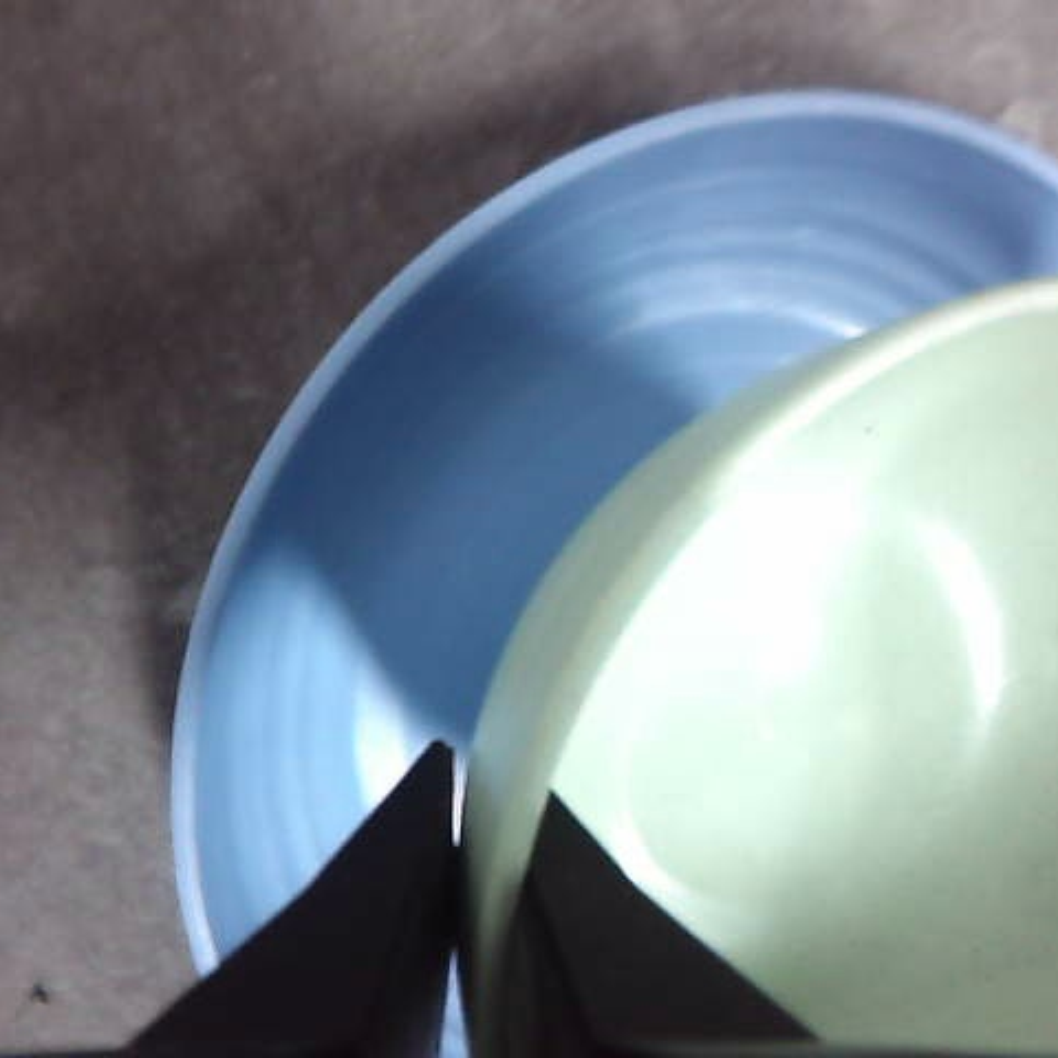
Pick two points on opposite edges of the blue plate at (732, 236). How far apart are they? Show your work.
True size ≈ 14.7 cm
Edges: (179, 709), (975, 121)
Size in pixels = √((975 − 179)² + (709 − 121)²) = 990 px
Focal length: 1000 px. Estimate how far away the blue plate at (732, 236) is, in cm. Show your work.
Depth = focal length × true size ÷ size in pixels = 1000 × 14.7 ÷ 990 = 14.8 cm
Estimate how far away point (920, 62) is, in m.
0.18
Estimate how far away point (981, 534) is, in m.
0.16
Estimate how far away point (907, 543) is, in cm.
16.1
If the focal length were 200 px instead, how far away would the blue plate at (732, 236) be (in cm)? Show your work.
Depth = focal length × true size ÷ size in pixels = 200 × 14.7 ÷ 990 = 3.0 cm
